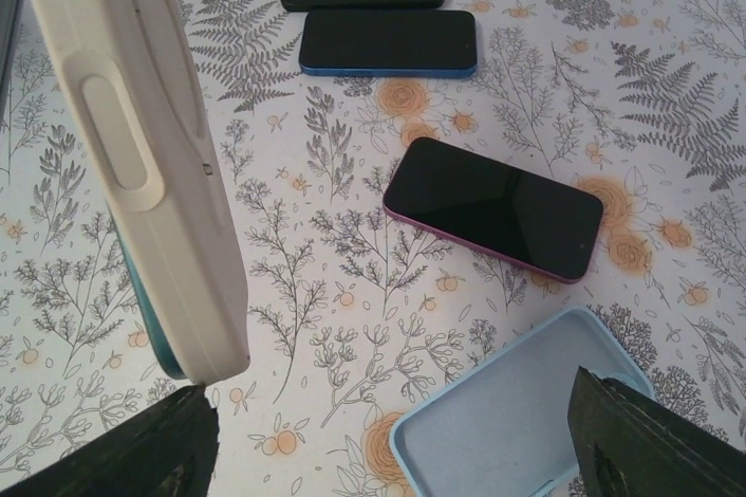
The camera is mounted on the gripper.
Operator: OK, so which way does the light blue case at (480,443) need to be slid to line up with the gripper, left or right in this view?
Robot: Left
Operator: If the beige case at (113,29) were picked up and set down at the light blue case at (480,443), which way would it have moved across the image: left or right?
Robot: Right
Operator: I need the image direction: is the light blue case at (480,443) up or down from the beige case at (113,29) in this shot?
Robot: Down
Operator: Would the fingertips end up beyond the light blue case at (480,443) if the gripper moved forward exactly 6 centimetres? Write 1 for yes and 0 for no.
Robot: 0
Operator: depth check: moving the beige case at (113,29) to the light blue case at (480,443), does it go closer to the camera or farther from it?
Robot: Farther
